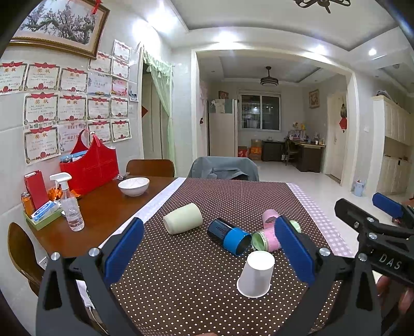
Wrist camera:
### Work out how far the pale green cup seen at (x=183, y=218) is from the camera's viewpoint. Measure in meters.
It's roughly 0.444 m from the lens.

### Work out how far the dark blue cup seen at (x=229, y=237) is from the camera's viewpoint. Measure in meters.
It's roughly 0.362 m from the lens.

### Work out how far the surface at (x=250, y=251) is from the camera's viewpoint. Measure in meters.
It's roughly 0.375 m from the lens.

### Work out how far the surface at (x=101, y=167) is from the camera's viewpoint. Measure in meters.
It's roughly 0.845 m from the lens.

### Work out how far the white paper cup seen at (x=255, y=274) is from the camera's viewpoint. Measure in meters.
It's roughly 0.227 m from the lens.

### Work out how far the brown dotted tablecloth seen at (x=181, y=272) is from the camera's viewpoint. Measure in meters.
It's roughly 0.312 m from the lens.

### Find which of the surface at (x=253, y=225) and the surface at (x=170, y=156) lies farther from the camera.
The surface at (x=170, y=156) is the more distant one.

